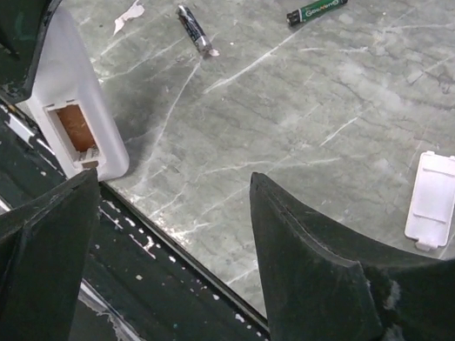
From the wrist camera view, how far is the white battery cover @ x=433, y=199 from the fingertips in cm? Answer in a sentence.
The separation between the fingertips and the white battery cover measures 18.7 centimetres.
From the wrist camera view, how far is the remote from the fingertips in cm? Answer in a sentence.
The separation between the fingertips and the remote measures 12.1 centimetres.
